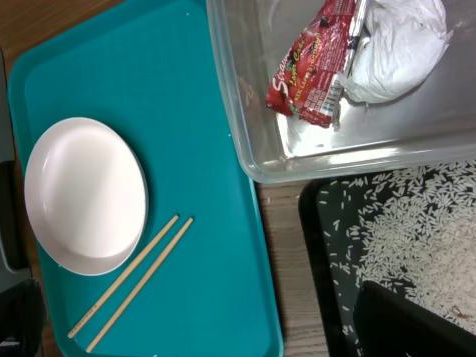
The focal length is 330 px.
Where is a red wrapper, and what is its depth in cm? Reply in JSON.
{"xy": [304, 91], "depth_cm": 27.1}
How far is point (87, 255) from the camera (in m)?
0.411
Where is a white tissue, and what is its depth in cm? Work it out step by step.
Pixel: (397, 59)
Endpoints: (370, 41), (435, 64)
Span in pixels = sqrt((435 - 370)**2 + (64 - 41)**2) = 69 px
Real span ~ 4.6 cm
Depth = focal length * real span / span in pixels = 330 * 4.6 / 69 = 22.0 cm
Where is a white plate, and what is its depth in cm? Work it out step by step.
Pixel: (86, 193)
Endpoints: (86, 118), (86, 274)
Span in pixels = 274 - 118 = 156 px
Real span ~ 18.9 cm
Depth = focal length * real span / span in pixels = 330 * 18.9 / 156 = 40.0 cm
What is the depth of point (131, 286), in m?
0.388
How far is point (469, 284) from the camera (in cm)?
24.8
